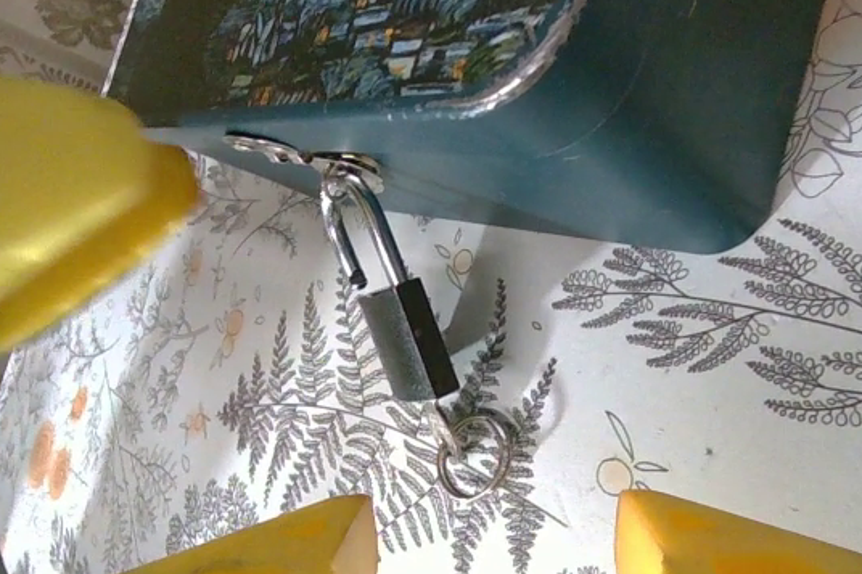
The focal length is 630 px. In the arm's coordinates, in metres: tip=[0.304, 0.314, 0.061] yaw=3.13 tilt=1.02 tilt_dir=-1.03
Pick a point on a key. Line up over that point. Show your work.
Key: pixel (443, 426)
Where the gripper would land: (646, 524)
Gap right in the image ~ -0.055 m
Gap up in the image ~ 0.025 m
Image right, in the arm's axes = (cos(yaw), sin(yaw)) = (cos(3.13), sin(3.13)) = (-1.000, 0.012)
Image up, in the arm's axes = (-sin(yaw), cos(yaw)) = (-0.012, -1.000)
Move = gap right * image right + gap up * image up = -0.055 * (-1.000, 0.012) + 0.025 * (-0.012, -1.000) = (0.055, -0.026) m
New position = tip + move = (0.304, 0.314) + (0.055, -0.026) = (0.359, 0.288) m
Length of the move = sqrt(0.055**2 + (-0.026)**2) = 0.061 m
Lined up to begin with (within 0.02 m)? 0.061 >= 0.02, so no
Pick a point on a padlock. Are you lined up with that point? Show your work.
Padlock: pixel (407, 338)
Where the gripper would land: (646, 524)
Gap right in the image ~ -0.041 m
Gap up in the image ~ 0.042 m
Image right, in the arm's axes = (cos(yaw), sin(yaw)) = (cos(3.13), sin(3.13)) = (-1.000, 0.012)
Image up, in the arm's axes = (-sin(yaw), cos(yaw)) = (-0.012, -1.000)
Move = gap right * image right + gap up * image up = -0.041 * (-1.000, 0.012) + 0.042 * (-0.012, -1.000) = (0.040, -0.042) m
New position = tip + move = (0.304, 0.314) + (0.040, -0.042) = (0.344, 0.272) m
Length of the move = sqrt(0.040**2 + (-0.042)**2) = 0.058 m
Lined up (within 0.02 m)? 0.058 >= 0.02, so no
